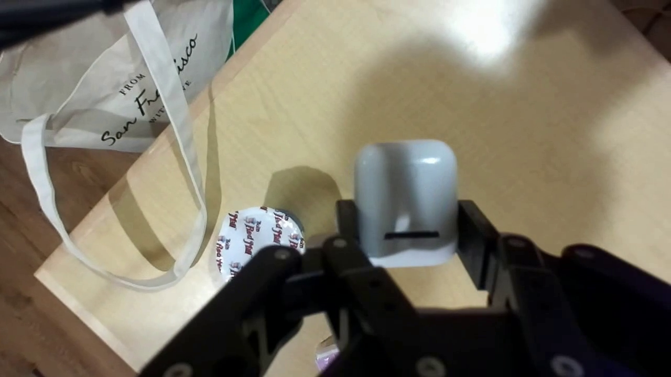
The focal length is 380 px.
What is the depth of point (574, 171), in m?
0.464
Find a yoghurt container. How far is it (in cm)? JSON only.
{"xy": [251, 235], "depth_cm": 41.6}
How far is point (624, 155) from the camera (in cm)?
45.8
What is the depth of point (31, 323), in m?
1.524
